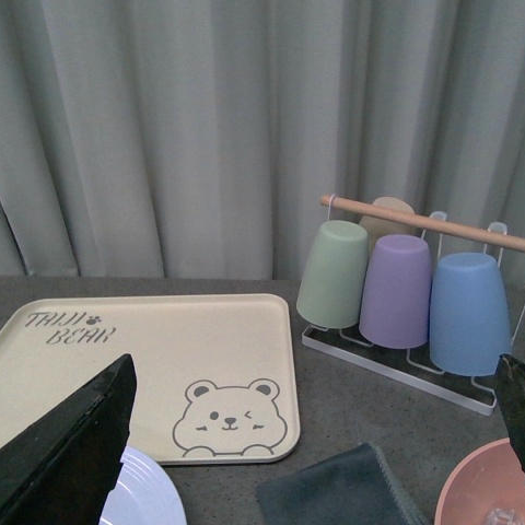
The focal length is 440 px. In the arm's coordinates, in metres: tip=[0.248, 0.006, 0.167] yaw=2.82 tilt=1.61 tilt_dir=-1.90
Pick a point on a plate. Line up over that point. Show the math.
Plate: at (144, 498)
Where the gripper would land: below the image
Offset right in the image ≈ -0.120 m
Offset up in the image ≈ 0.149 m
Image right, in the arm's axes = (cos(yaw), sin(yaw)) = (cos(2.82), sin(2.82)) = (-0.949, 0.316)
Image up, in the arm's axes = (-sin(yaw), cos(yaw)) = (-0.316, -0.949)
Move = offset right × image right + offset up × image up = -0.120 × (-0.949, 0.316) + 0.149 × (-0.316, -0.949) = (0.067, -0.179) m
Target = tip + move = (0.248, 0.006) + (0.067, -0.179) = (0.315, -0.173) m
Distance to move = √(0.067² + (-0.179)²) = 0.191 m
Lined up before the move (within 0.02 m)? 0.191 ≥ 0.02, so no
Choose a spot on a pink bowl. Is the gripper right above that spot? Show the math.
Pink bowl: at (482, 492)
Where the gripper would land: below the image
Offset right in the image ≈ 0.145 m
Offset up in the image ≈ 0.131 m
Image right, in the arm's axes = (cos(yaw), sin(yaw)) = (cos(2.82), sin(2.82)) = (-0.949, 0.316)
Image up, in the arm's axes = (-sin(yaw), cos(yaw)) = (-0.316, -0.949)
Move = offset right × image right + offset up × image up = 0.145 × (-0.949, 0.316) + 0.131 × (-0.316, -0.949) = (-0.179, -0.078) m
Target = tip + move = (0.248, 0.006) + (-0.179, -0.078) = (0.069, -0.072) m
Distance to move = √((-0.179)² + (-0.078)²) = 0.195 m
Lined up (within 0.02 m)? 0.195 ≥ 0.02, so no
